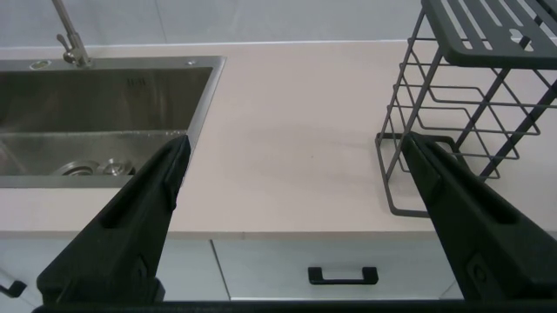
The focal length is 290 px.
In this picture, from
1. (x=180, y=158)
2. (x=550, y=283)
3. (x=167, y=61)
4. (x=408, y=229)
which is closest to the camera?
(x=550, y=283)

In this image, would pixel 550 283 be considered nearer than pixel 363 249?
Yes

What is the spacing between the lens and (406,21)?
736mm

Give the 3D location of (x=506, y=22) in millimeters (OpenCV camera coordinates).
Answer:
(201, -121, 245)

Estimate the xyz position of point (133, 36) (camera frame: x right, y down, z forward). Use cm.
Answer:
(-36.9, -32.2, 73.1)

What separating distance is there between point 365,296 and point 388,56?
21.05 inches

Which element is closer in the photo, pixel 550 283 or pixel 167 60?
pixel 550 283

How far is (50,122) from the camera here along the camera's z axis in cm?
71.0

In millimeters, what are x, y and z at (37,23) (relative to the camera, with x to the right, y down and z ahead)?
(-598, -346, 711)

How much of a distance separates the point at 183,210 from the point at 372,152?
28.1 centimetres

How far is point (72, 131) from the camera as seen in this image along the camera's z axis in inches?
28.51

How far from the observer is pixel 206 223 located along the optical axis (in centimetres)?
34.1

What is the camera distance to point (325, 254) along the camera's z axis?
38.7cm

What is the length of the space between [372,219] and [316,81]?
347 mm

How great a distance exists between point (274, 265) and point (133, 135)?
0.522 metres

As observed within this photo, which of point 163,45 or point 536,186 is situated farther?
point 163,45

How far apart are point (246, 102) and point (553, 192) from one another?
476 millimetres

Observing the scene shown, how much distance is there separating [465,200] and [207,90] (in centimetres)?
53.7

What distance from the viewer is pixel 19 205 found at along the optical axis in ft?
1.200

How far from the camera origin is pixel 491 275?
76 millimetres

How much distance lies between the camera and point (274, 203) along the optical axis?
36.3cm

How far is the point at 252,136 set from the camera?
0.462 metres

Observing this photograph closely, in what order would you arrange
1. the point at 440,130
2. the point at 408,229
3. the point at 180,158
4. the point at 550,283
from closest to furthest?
the point at 550,283 < the point at 180,158 < the point at 408,229 < the point at 440,130
